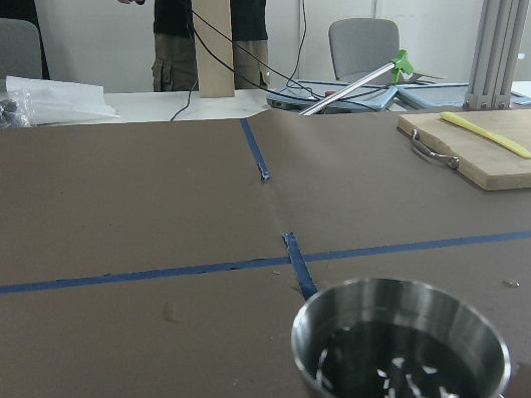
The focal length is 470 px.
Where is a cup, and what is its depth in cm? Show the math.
Location: (400, 364)
Endpoints: (297, 366), (509, 366)
Span in the image = 509 - 297 = 212 px
Actual span ≈ 8.1 cm
Distance from the camera = focal length · actual span / span in the image = 470 · 8.1 / 212 = 18.0 cm
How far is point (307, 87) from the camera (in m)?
1.214
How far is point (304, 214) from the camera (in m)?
0.420
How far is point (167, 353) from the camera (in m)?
0.264
